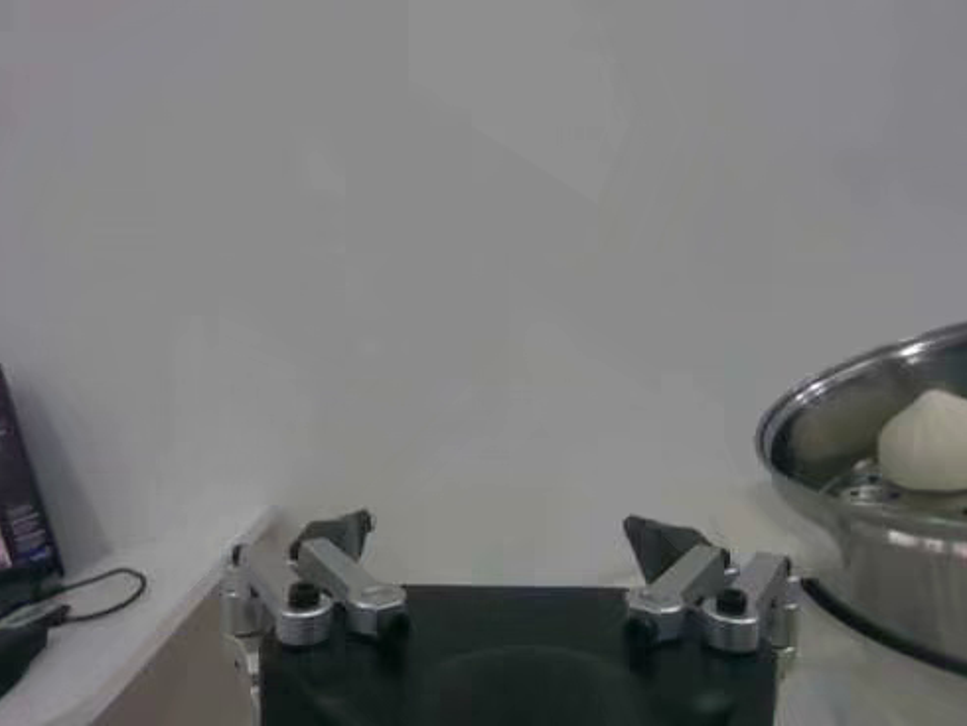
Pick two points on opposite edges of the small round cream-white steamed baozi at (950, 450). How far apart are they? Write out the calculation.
True span: about 6.2 cm
Endpoints: (950, 393), (950, 490)
Span in pixels = 490 - 393 = 97 px
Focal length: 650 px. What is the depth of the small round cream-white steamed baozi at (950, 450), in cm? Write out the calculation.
Distance from the camera = focal length * true span / span in pixels = 650 * 6.2 / 97 = 41.5 cm
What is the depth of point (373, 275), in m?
0.70
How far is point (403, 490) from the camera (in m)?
0.73
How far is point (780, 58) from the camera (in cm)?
61.2
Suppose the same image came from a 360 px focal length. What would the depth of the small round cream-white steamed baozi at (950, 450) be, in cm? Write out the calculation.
Distance from the camera = focal length * true span / span in pixels = 360 * 6.2 / 97 = 23.0 cm
